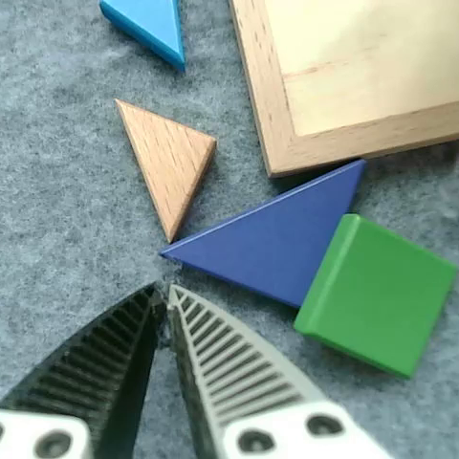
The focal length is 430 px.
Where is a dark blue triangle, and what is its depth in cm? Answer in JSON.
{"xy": [276, 240], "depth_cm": 12.6}
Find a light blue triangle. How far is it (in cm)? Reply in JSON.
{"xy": [147, 23], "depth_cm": 13.6}
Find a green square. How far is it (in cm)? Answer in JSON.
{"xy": [377, 292], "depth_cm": 11.8}
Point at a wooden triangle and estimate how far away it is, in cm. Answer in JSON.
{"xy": [169, 163], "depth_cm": 13.2}
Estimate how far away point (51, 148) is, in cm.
14.3
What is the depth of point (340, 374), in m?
0.130
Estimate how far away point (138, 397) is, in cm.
10.4
